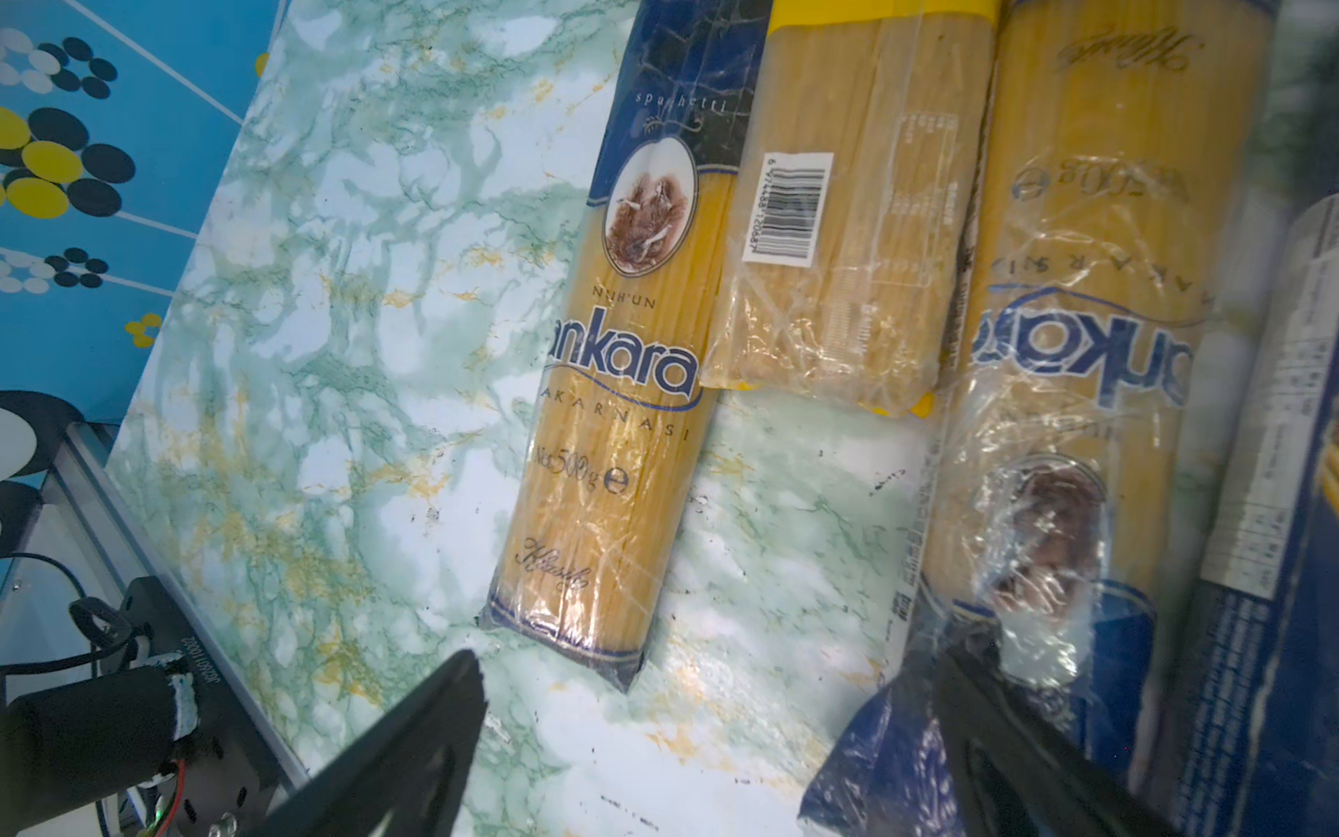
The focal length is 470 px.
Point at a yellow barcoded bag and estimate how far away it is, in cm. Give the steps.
Location: (848, 210)
Opposite edges: (740, 174), (966, 211)
Size in the image = sqrt((966 - 740)^2 + (211 - 174)^2) = 229 px
Real size ≈ 7.7 cm
Depth = focal length * real size / size in the image = 470 * 7.7 / 229 = 15.8 cm
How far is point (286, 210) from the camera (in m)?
0.343
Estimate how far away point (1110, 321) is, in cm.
12.5
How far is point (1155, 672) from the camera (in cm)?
12.7
